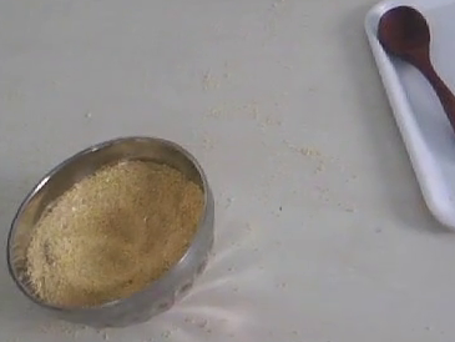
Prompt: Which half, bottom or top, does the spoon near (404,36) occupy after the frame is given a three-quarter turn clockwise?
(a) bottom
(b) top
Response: b

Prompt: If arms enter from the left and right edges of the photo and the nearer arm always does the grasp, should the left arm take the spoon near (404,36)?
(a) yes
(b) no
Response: b

